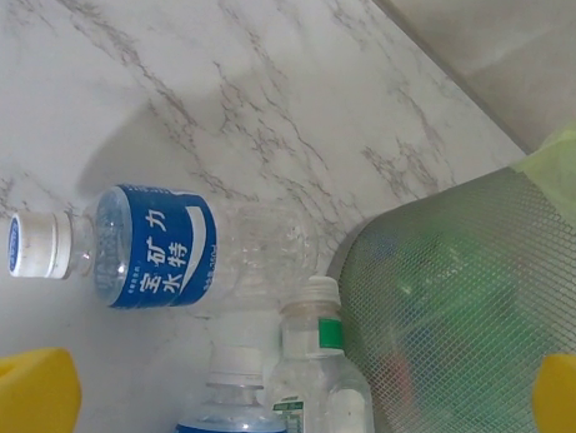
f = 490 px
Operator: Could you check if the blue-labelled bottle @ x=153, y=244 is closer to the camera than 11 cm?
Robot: No.
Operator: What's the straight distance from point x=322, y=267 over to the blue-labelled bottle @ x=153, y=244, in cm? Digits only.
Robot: 17.7
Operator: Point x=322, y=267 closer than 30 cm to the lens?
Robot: No.
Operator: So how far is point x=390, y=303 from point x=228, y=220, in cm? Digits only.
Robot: 12.2
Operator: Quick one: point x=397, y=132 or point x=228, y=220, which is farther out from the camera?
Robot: point x=397, y=132
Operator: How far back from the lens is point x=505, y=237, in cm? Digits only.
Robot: 26.1
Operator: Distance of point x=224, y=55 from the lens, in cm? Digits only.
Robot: 36.3
